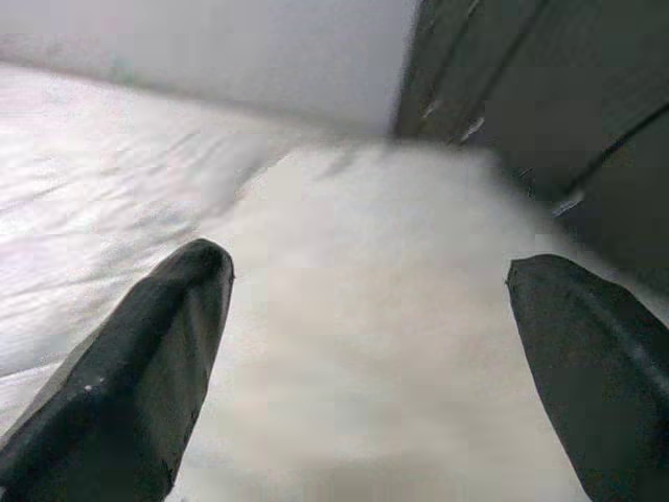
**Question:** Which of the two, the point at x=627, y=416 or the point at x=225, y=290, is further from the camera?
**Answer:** the point at x=225, y=290

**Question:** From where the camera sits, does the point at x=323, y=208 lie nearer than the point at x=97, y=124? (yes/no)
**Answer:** yes

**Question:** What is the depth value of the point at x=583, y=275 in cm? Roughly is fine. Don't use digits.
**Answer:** eight centimetres

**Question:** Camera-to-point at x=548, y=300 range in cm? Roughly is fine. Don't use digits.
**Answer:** nine centimetres

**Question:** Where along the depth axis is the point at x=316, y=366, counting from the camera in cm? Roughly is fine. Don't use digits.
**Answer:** seventeen centimetres

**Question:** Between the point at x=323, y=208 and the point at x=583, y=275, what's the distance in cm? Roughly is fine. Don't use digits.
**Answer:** twenty-three centimetres

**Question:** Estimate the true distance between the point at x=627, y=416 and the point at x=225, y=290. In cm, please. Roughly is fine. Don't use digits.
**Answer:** eight centimetres

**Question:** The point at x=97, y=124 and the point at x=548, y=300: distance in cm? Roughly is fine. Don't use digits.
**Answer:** ninety-five centimetres

